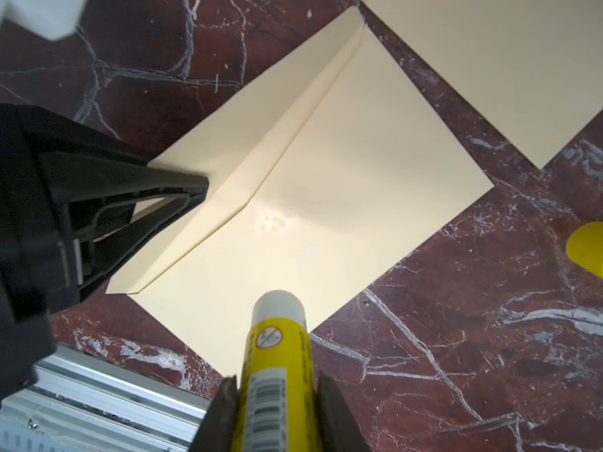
The estimated depth of the surface at (443,297) from the camera is 21.1cm.
The estimated depth of the surface at (550,158) from the camera is 17.7cm.
The uncapped glue stick near (278,351) is at a depth of 10.0cm.
The surface at (35,275) appears at a camera distance of 8.2cm.
